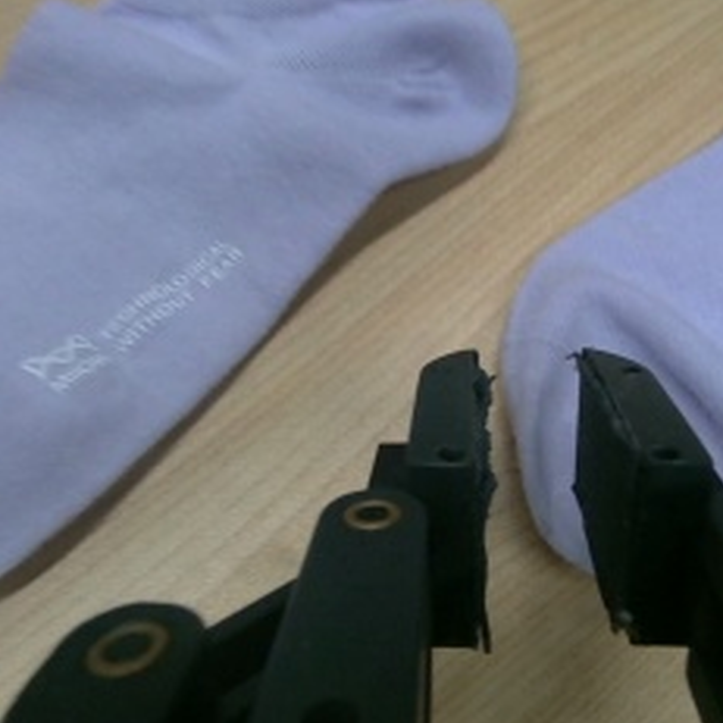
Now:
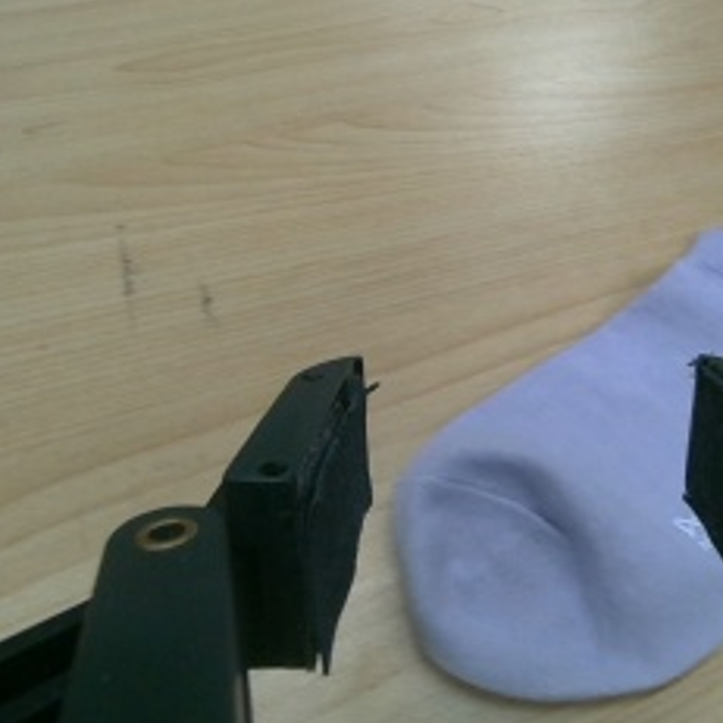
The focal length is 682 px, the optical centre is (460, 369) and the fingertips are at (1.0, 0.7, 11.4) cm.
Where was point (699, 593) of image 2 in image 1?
[29, 454]
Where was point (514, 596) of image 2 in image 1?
out of view
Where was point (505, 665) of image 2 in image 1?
out of view
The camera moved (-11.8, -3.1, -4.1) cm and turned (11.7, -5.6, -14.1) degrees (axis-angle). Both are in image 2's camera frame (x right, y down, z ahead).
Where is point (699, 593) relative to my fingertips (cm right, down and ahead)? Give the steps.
Match in image 1: (29, 454)
Lens distortion: small
Without the rotation = (29, 454) rotated by (-11.7, 5.6, 14.1) degrees = (81, 491)
Shift in x = 81 − 699 = -618 px
Pixels from centre = 81 − 460 = -379 px
Depth = (focal length × move right − pixels from centre × move ahead) / shift = (682 × (-11.8) − (-379) × (-4.1)) / (-618) = (-8047.6 − 1553.9) / (-618) = -9601.5 / (-618) = 15.5 cm
Right of the camera = (x − centre x) × depth / focal length = (699 − 460) × 15.5 / 682 = 5.4 cm
Down from the camera = (y − centre y) × depth / focal length = (593 − 369) × 15.5 / 682 = 5.1 cm
Offset = (right, down, depth) − fingertips = (5.4, 5.1, 15.5) − (1.0, 0.7, 11.4) = (4.4, 4.4, 4.1) cm
Would closing now pinch that exact spot? no
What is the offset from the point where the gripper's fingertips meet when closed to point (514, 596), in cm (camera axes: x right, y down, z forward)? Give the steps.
Match in image 1: out of view, so can't triangulate
Depth ≈ 15.2 cm
Right of the camera = (x − centre x) × depth / focal length = (514 − 460) × 15.2 / 682 = 1.2 cm
Down from the camera = (y − centre y) × depth / focal length = (596 − 369) × 15.2 / 682 = 5.1 cm
Offset = (right, down, depth) − fingertips = (1.2, 5.1, 15.2) − (1.0, 0.7, 11.4) = (0.2, 4.4, 3.8) cm
Would closing now pinch that exact spot? no
